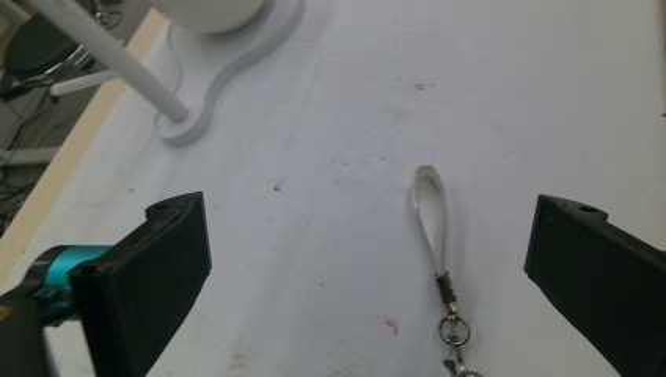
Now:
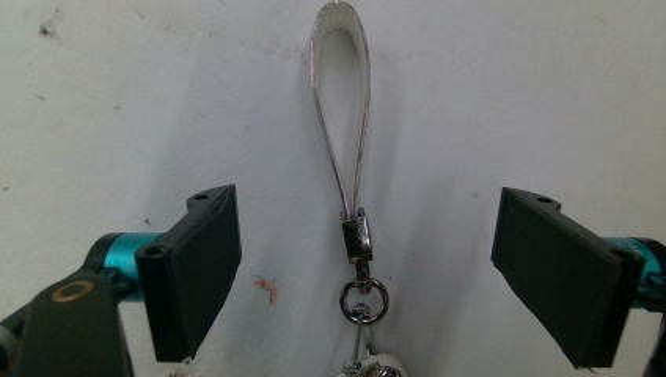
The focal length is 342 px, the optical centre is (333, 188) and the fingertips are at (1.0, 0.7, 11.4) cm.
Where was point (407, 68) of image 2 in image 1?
[468, 195]
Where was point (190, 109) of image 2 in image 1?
[346, 222]
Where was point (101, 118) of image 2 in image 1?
[299, 229]
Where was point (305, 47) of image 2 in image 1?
[408, 188]
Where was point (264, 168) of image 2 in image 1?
[388, 253]
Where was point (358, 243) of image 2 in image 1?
[446, 289]
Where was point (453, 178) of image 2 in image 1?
[505, 256]
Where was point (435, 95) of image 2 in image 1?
[487, 208]
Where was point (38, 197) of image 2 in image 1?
[265, 271]
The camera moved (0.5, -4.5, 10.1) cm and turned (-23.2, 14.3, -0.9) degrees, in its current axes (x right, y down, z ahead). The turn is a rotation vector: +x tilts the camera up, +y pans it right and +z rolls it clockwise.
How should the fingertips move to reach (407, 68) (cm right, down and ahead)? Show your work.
Match in image 1: (468, 195)
Lens distortion: small
Corrected for the turn = (468, 195) rotated by (23.2, -14.3, 0.9) degrees = (383, 55)
Parallax in x = 383 - 407 = -24 px
Pixels from centre = 383 - 333 = 50 px
Depth = (focal length * move right - pixels from centre * move ahead) / parallax = (342 * 0.5 - 50 * 10.1) / (-24) = (171 - 505) / (-24) = -334 / (-24) = 13.9 cm
Right of the camera = (x - centre x) * depth / focal length = (407 - 333) * 13.9 / 342 = 3.0 cm
Down from the camera = (y - centre y) * depth / focal length = (68 - 188) * 13.9 / 342 = -4.9 cm
From the fingertips = (right, down, depth) - fingertips = (3.0, -4.9, 13.9) - (1.0, 0.7, 11.4) = (2.0, -5.6, 2.5) cm
Between the fingers? no
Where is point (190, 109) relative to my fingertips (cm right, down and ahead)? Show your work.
Match in image 1: (346, 222)
Lens distortion: small
Corrected for the turn = (346, 222) rotated by (23.2, -14.3, 0.9) degrees = (258, 78)
Parallax in x = 258 - 190 = 68 px
Pixels from centre = 258 - 333 = -75 px
Depth = (focal length * move right - pixels from centre * move ahead) / parallax = (342 * 0.5 - (-75) * 10.1) / 68 = (171 - (-757.5)) / 68 = 928.5 / 68 = 13.7 cm
Right of the camera = (x - centre x) * depth / focal length = (190 - 333) * 13.7 / 342 = -5.7 cm
Down from the camera = (y - centre y) * depth / focal length = (109 - 188) * 13.7 / 342 = -3.2 cm
From the fingertips = (right, down, depth) - fingertips = (-5.7, -3.2, 13.7) - (1.0, 0.7, 11.4) = (-6.7, -3.9, 2.3) cm
Between the fingers? no
